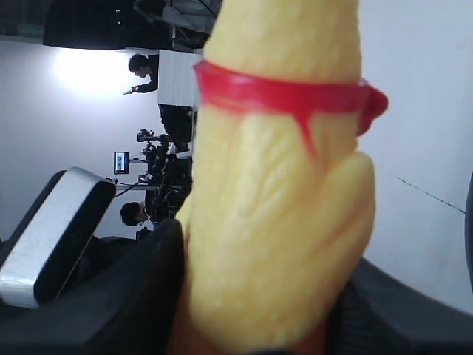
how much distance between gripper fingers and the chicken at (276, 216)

approx. 52 mm

